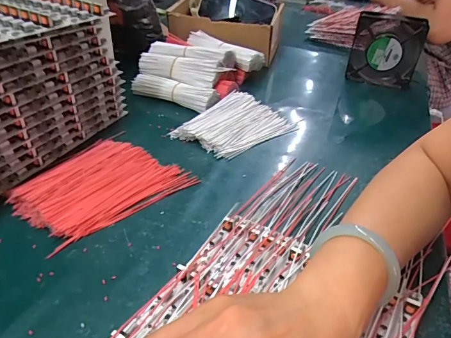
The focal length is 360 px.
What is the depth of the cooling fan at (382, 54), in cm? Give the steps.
Opposite edges: (396, 14), (381, 86)
Real size ≈ 13.6 cm
Size in pixels = sqrt((396 - 381)^2 + (86 - 14)^2) = 74 px
Depth = focal length * real size / size in pixels = 360 * 13.6 / 74 = 66.2 cm
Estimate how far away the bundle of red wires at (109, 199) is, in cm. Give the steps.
Opposite edges: (47, 257), (200, 180)
Real size ≈ 19.8 cm
Size in pixels = sqrt((200 - 47)^2 + (257 - 180)^2) = 171 px
Depth = focal length * real size / size in pixels = 360 * 19.8 / 171 = 41.7 cm
